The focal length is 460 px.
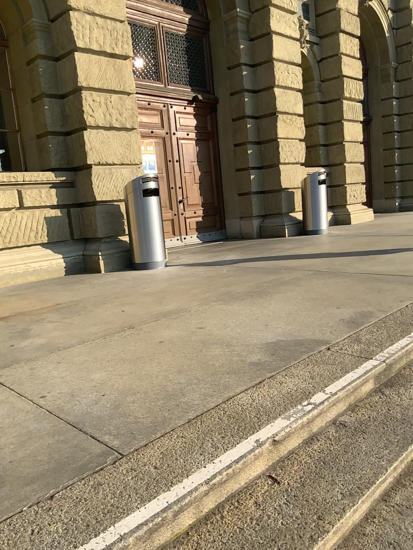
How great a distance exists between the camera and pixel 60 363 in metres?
2.64

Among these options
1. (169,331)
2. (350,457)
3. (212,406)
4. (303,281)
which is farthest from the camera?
(303,281)

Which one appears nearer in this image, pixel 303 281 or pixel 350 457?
pixel 350 457

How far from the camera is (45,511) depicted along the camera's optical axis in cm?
135

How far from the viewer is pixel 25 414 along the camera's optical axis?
2.03m

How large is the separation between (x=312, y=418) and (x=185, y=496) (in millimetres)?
700

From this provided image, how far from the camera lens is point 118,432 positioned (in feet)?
5.93

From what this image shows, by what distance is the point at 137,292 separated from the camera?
4.32 meters

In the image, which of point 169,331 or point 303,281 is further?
point 303,281

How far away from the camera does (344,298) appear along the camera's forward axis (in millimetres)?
3656

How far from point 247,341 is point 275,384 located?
67cm

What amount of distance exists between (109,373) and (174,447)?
2.90 ft

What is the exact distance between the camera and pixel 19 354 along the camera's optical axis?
9.27ft

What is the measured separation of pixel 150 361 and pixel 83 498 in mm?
1198

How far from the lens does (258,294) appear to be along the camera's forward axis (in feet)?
13.1

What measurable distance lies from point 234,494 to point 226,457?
14 cm

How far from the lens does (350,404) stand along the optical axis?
218cm

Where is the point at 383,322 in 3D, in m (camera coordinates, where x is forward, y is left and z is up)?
(2.90, -1.13, -0.34)

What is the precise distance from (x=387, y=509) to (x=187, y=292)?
277cm

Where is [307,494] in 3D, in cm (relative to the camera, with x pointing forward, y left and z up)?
(155, -35, -77)

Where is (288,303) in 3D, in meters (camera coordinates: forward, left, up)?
(3.65, -0.66, -0.27)

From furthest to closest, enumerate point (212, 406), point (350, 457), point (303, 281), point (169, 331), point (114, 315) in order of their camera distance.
point (303, 281) → point (114, 315) → point (169, 331) → point (212, 406) → point (350, 457)
